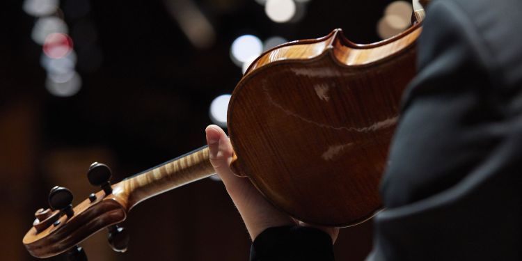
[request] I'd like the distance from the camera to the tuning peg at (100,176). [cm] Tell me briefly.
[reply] Roughly 85.0 centimetres from the viewpoint.
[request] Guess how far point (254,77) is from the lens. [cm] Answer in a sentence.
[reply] Its depth is about 72.0 centimetres.
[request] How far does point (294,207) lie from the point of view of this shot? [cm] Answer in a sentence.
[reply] The camera is 75.5 centimetres from point (294,207).
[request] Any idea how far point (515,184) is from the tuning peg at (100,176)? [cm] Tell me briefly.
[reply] Somewhere around 48.4 centimetres.
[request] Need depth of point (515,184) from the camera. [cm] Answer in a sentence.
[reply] The camera is 48.3 centimetres from point (515,184).
